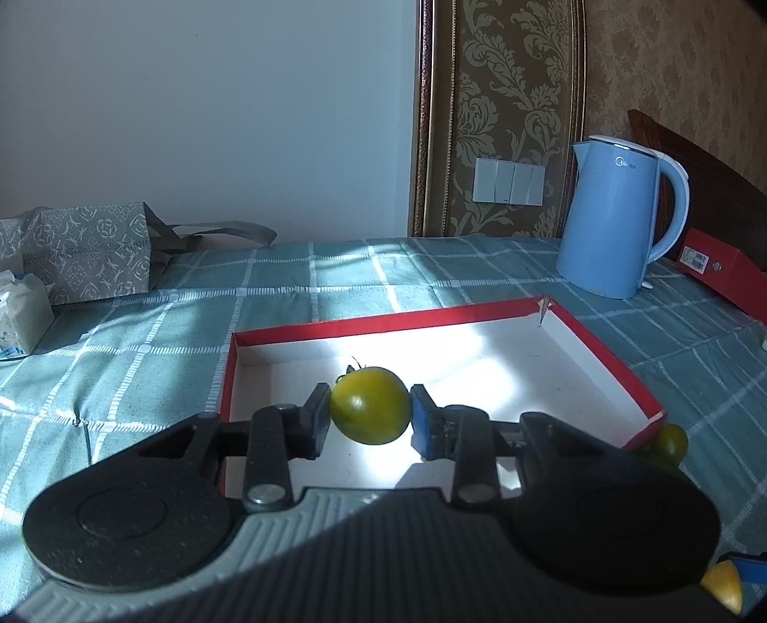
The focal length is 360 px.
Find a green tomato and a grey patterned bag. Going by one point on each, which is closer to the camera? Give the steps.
Green tomato: at (369, 405), depth ≈ 12.7 cm
Grey patterned bag: at (86, 251), depth ≈ 36.1 cm
Comparison: 12.7 < 36.1
Closer: green tomato
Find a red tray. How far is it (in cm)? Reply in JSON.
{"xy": [604, 357], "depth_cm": 27.2}
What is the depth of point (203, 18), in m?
0.462
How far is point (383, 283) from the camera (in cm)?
45.8
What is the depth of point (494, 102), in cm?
58.9
